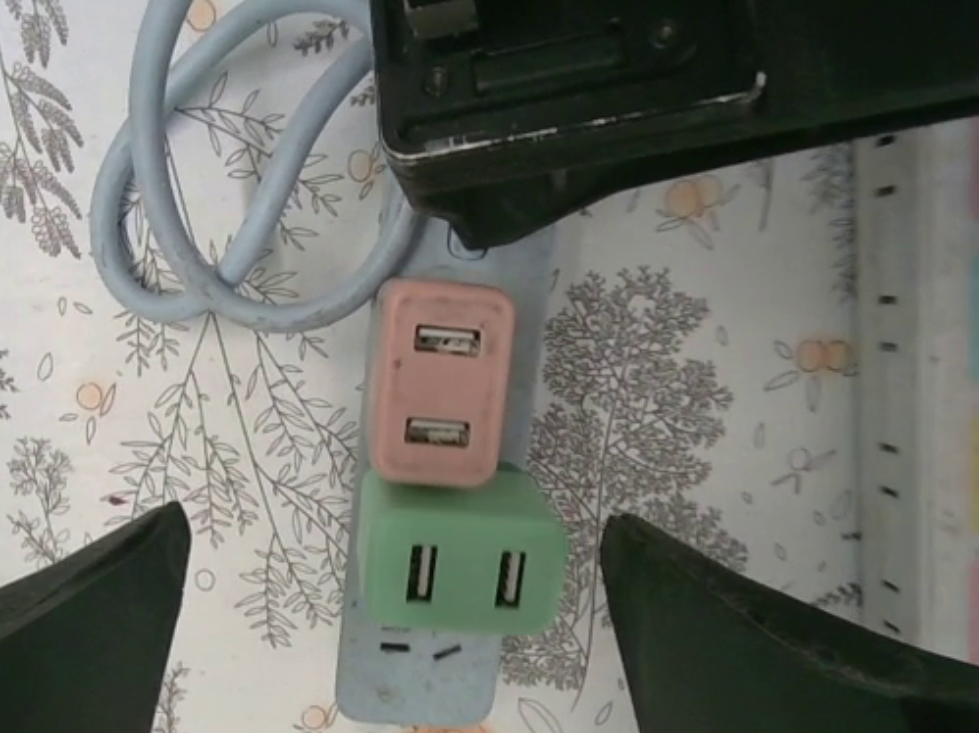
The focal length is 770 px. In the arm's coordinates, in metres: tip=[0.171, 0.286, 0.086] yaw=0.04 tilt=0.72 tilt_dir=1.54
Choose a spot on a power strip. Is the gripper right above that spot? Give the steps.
Power strip: at (422, 690)
Going straight down, the gripper lands at: (392, 524)
Error right in the picture ≈ 0.011 m
Error up in the picture ≈ -0.061 m
Picture right, in the arm's axes = (cos(yaw), sin(yaw)) = (cos(0.04), sin(0.04)) = (0.999, 0.040)
Picture up, in the arm's axes = (-sin(yaw), cos(yaw)) = (-0.040, 0.999)
Move = error right × picture right + error up × picture up = 0.011 × (0.999, 0.040) + (-0.061) × (-0.040, 0.999) = (0.013, -0.060) m
Goal = tip + move = (0.171, 0.286) + (0.013, -0.060) = (0.184, 0.226) m
Distance to move = √(0.013² + (-0.060)²) = 0.061 m
Lined up (within 0.02 m)? 0.061 ≥ 0.02, so no
